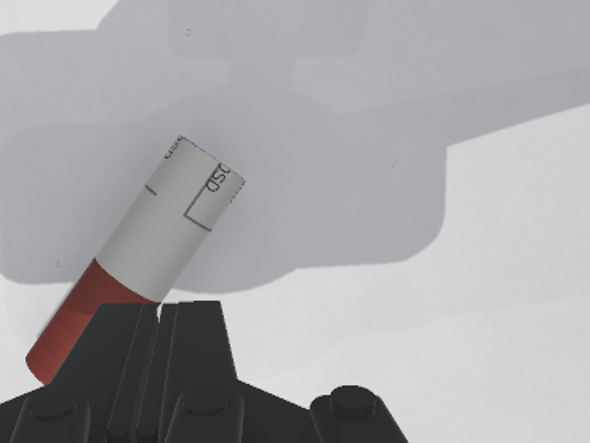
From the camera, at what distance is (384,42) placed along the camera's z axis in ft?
0.617

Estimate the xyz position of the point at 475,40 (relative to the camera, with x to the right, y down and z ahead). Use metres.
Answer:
(0.050, -0.050, 0.193)

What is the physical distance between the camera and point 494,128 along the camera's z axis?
19.7 cm

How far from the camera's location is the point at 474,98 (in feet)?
0.639

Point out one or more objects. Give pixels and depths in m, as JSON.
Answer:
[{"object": "battery", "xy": [144, 247], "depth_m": 0.162}]

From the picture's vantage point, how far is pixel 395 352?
0.200 metres

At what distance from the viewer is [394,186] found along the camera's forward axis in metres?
0.194

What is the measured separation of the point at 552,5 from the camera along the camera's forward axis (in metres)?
0.196

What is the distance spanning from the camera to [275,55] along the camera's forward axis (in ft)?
0.600

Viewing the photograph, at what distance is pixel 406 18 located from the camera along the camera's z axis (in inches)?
7.42

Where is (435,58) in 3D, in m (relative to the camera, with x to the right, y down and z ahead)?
(0.038, -0.045, 0.191)

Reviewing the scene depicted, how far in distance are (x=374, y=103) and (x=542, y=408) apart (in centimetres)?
10.4
